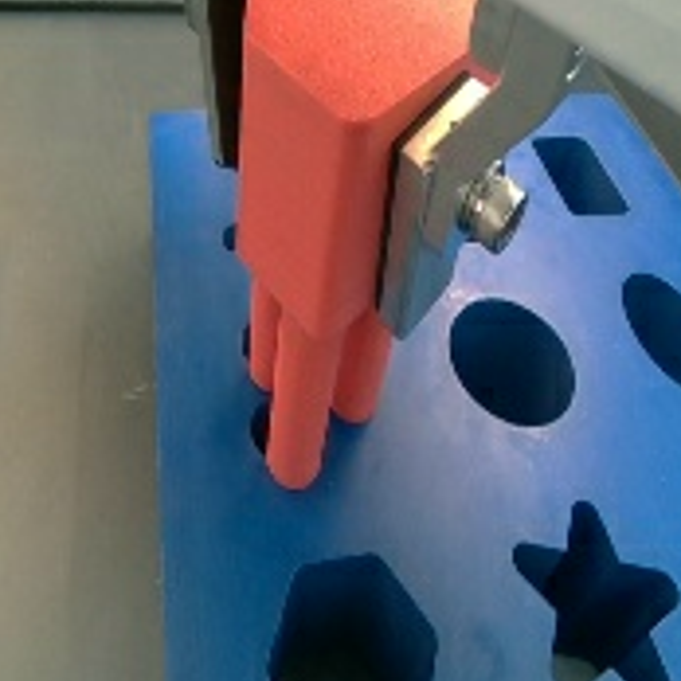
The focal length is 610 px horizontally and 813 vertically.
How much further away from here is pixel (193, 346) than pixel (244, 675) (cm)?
5.0 cm
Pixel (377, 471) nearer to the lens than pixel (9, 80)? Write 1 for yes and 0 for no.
1
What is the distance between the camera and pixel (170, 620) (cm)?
15.1 cm
